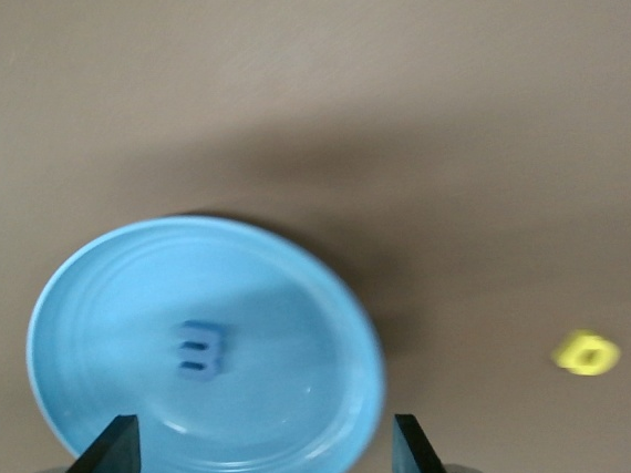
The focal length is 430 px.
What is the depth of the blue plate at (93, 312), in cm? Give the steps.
Actual span ≈ 19.4 cm
Edges: (63, 265), (350, 465)
Apparent span = √((350 - 63)² + (465 - 265)²) = 350 px
Depth = focal length × actual span / apparent span = 430 × 19.4 / 350 = 23.8 cm
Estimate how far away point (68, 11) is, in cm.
19.7
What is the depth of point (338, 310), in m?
0.226
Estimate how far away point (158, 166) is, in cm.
22.1
